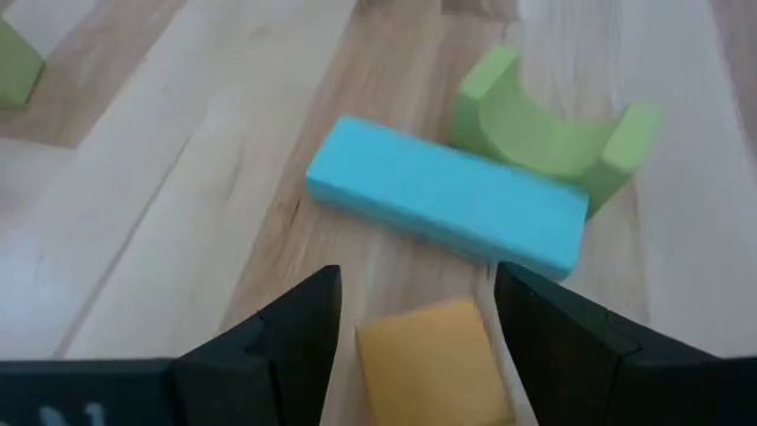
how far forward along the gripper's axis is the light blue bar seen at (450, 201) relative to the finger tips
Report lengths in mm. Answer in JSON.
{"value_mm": 17}

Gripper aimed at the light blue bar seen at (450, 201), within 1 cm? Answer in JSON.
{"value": false}

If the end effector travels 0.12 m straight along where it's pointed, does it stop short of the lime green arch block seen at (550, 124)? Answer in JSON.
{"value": false}

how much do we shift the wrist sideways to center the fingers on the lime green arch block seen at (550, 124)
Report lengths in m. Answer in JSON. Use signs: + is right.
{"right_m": 0.054}

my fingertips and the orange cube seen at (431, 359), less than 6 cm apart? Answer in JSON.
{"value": true}

